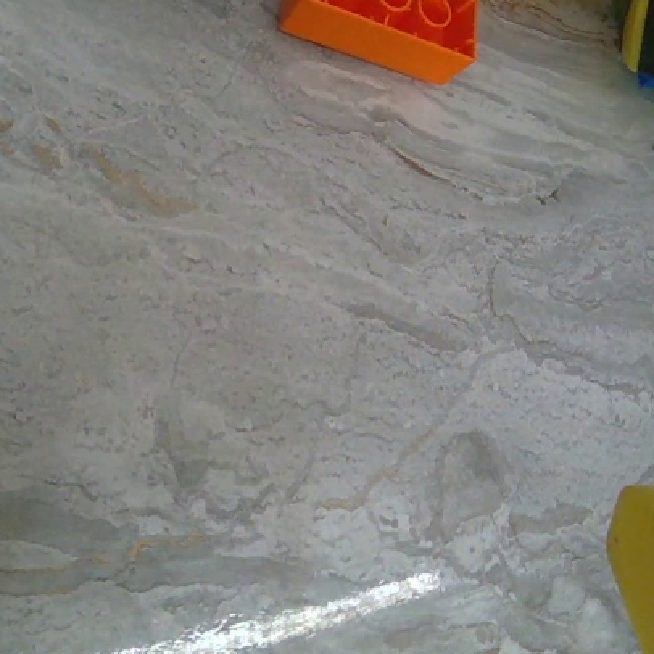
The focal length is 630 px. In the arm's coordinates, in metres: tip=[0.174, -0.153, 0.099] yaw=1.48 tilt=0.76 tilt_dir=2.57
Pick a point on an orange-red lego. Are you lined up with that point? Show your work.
Orange-red lego: at (368, 0)
Spot straight below the gripper: (164, 477)
Offset right in the picture ≈ 0.054 m
Offset up in the picture ≈ 0.145 m
Picture right, in the arm's axes = (cos(yaw), sin(yaw)) = (cos(1.48), sin(1.48)) = (0.091, 0.996)
Picture up, in the arm's axes = (-sin(yaw), cos(yaw)) = (-0.996, 0.091)
Move = offset right × picture right + offset up × picture up = 0.054 × (0.091, 0.996) + 0.145 × (-0.996, 0.091) = (-0.140, 0.067) m
New position = tip + move = (0.174, -0.153) + (-0.140, 0.067) = (0.034, -0.086) m
Distance to move = √((-0.140)² + 0.067²) = 0.155 m
Lined up (within 0.02 m)? 0.155 ≥ 0.02, so no
